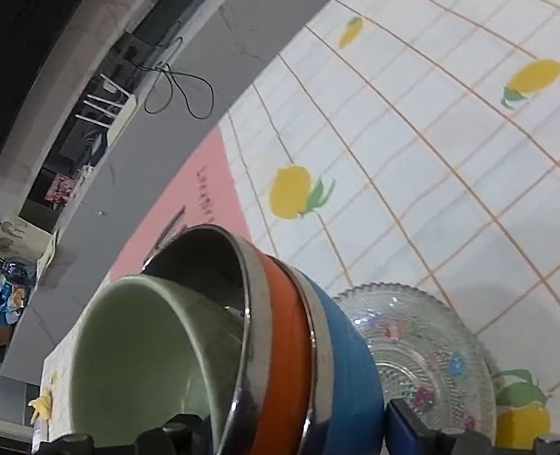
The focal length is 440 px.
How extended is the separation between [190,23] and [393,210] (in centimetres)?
142.7

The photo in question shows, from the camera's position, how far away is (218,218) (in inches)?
18.09

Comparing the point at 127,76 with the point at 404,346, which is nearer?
the point at 404,346

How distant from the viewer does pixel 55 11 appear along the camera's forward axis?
4.184 feet

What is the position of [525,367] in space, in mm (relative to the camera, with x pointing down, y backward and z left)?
(62, -182, -114)

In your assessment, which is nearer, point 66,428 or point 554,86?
point 554,86

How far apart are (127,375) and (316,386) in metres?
0.095

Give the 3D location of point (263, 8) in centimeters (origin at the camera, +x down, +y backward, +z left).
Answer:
(-70.6, -132.8, 6.3)

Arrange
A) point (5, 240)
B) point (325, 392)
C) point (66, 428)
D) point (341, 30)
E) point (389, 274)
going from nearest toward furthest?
1. point (325, 392)
2. point (389, 274)
3. point (341, 30)
4. point (66, 428)
5. point (5, 240)

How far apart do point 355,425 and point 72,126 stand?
1.827 m

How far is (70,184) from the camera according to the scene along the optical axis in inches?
70.93

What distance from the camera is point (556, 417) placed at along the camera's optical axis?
16.0cm

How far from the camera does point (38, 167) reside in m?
1.726

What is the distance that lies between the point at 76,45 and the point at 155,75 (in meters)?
0.364

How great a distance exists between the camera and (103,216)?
167.0cm

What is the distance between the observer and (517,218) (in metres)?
0.217

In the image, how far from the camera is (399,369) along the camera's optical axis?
0.213 metres
